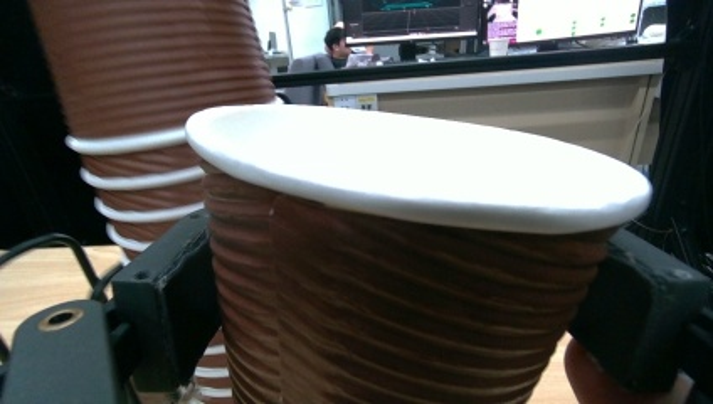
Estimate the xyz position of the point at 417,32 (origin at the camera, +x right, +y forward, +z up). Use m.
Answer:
(0.283, 1.656, 0.766)

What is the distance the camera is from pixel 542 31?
160.9 cm

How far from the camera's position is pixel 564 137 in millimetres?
1439

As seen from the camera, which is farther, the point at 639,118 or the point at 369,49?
the point at 369,49

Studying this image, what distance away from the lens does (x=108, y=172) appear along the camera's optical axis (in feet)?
0.45

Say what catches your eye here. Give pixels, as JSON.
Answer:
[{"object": "cup", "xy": [404, 278]}]

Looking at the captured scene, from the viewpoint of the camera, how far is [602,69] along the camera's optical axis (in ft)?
4.31

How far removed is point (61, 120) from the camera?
116.2 centimetres

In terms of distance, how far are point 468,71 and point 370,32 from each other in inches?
30.96

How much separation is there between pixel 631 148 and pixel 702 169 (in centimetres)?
37.4

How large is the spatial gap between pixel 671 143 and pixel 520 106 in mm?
487

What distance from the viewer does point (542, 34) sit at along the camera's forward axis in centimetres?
161.4

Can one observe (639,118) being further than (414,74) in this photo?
Yes

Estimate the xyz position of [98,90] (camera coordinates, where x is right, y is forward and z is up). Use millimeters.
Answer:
(-90, 127, 39)

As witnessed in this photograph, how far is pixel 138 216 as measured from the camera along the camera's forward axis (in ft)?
0.46

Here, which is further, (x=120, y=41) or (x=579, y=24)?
(x=579, y=24)

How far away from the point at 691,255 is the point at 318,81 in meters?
1.24

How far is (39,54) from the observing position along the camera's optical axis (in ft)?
3.57
